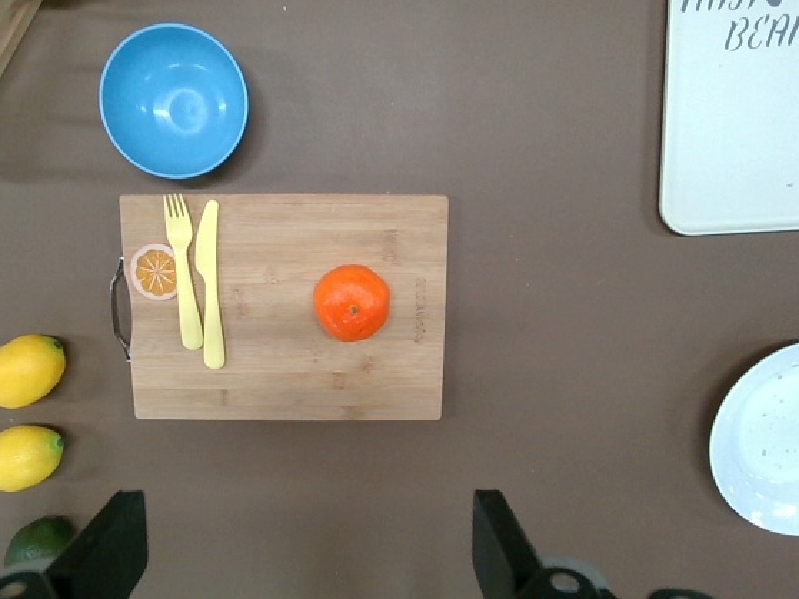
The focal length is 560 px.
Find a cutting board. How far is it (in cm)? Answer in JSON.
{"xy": [286, 372], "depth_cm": 58.4}
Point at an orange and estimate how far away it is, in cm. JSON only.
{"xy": [349, 295], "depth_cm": 51.2}
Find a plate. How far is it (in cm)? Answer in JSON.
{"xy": [756, 426], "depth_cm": 59.9}
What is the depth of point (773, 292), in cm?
58.2
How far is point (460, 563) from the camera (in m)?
0.64
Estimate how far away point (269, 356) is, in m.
0.58
